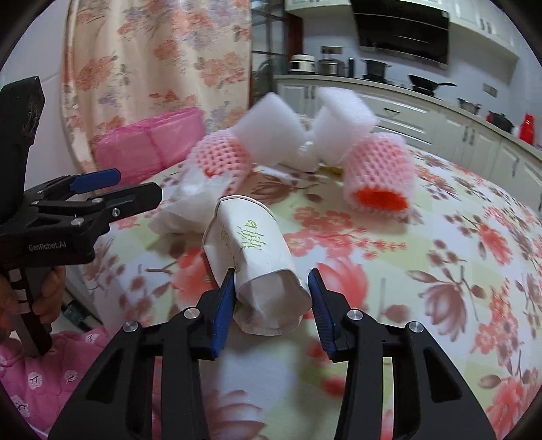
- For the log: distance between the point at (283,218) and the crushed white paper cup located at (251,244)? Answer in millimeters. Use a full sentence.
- The straight-line distance between the point at (283,218) and the crushed white paper cup located at (251,244) is 102 mm.
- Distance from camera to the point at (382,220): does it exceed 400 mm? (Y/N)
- N.
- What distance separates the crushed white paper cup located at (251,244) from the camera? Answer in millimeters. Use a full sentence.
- Along the camera's viewing axis, the crushed white paper cup located at (251,244) is 106 mm out.
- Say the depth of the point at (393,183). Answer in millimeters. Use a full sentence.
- The camera sees the point at (393,183) at a depth of 171 mm.
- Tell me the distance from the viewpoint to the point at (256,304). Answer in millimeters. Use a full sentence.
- The point at (256,304) sits 97 mm from the camera.
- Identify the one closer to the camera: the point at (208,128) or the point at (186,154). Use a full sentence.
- Between the point at (208,128) and the point at (186,154), the one that comes first in depth is the point at (186,154).
